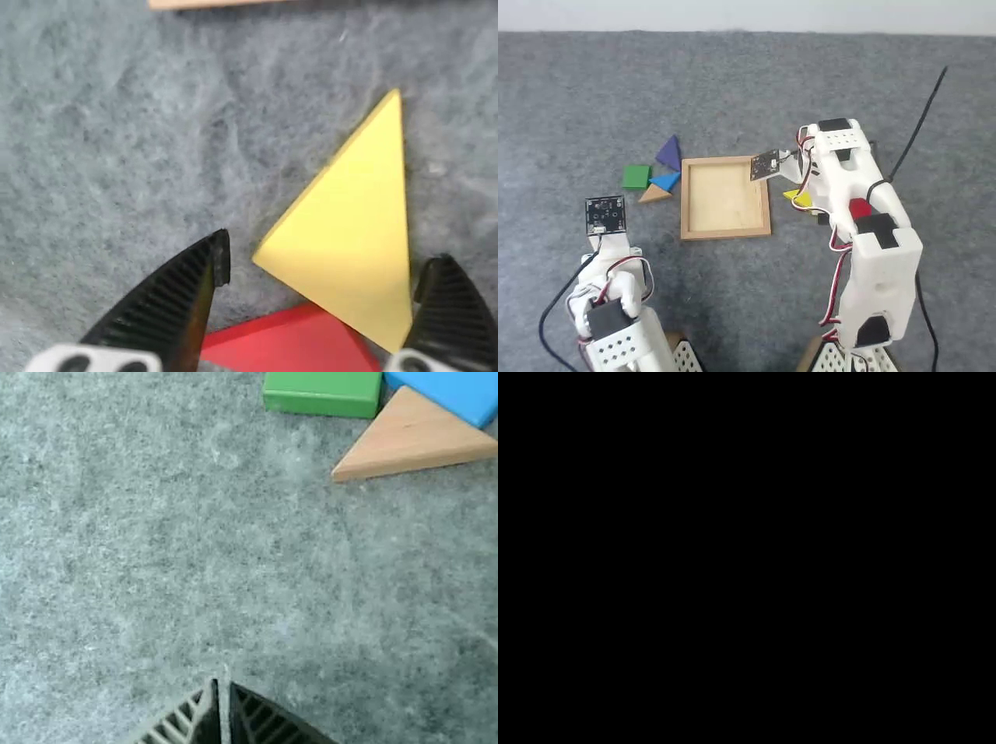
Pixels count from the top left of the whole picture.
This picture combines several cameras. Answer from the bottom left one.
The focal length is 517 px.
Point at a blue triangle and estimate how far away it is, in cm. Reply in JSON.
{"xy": [463, 386], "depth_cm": 9.4}
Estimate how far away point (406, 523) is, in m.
0.095
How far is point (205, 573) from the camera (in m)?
0.098
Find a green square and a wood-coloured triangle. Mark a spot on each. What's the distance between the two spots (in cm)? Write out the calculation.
Green square: pixel (325, 381), depth ~ 9.6 cm
Wood-coloured triangle: pixel (410, 448), depth ~ 9.4 cm
Gap across the image ~ 2.0 cm
Depth gap = 9.6 - 9.4 = 0.2 cm
Distance = sqrt(gap across the image**2 + depth gap**2) = sqrt(2.0**2 + 0.2**2) = 2.0 cm
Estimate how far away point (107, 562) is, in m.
0.100
